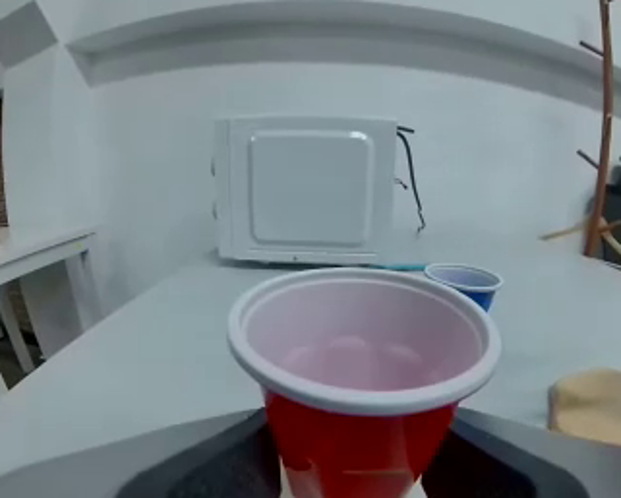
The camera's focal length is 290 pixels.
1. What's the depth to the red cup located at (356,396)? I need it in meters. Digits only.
0.058
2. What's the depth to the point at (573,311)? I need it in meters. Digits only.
0.316
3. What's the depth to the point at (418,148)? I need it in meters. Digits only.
0.970
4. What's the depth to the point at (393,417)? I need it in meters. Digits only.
0.059
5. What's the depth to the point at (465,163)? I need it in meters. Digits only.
0.959
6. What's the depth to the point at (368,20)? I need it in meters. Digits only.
0.865
